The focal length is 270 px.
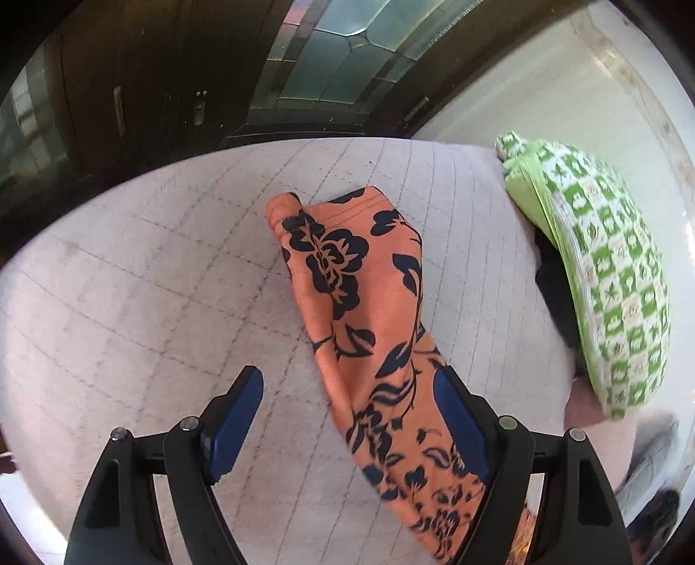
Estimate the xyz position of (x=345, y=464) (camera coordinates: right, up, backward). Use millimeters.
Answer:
(-1, -93, -129)

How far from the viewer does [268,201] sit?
0.15 m

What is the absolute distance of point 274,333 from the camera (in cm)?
13.1

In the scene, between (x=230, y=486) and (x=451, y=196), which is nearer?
(x=230, y=486)

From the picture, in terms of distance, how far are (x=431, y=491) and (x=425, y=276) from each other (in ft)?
0.53

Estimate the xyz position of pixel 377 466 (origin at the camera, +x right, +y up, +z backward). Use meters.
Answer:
(0.018, -0.096, -0.130)

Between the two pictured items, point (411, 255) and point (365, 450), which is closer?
point (365, 450)

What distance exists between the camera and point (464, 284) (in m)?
0.22

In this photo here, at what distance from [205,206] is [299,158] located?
7.9 cm

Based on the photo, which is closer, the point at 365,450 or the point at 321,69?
the point at 365,450

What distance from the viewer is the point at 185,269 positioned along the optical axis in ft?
0.38

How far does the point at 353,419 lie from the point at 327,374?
28 mm

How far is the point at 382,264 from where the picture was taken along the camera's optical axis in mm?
163

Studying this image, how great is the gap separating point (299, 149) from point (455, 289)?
0.17 meters

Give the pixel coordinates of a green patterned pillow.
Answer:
(608, 278)

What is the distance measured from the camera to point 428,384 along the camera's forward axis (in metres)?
0.17

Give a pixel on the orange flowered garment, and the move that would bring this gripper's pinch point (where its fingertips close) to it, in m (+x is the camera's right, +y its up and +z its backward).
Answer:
(369, 312), offset (0.013, 0.026, -0.025)

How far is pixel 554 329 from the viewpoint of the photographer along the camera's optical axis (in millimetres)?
319

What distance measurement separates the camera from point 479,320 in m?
0.22
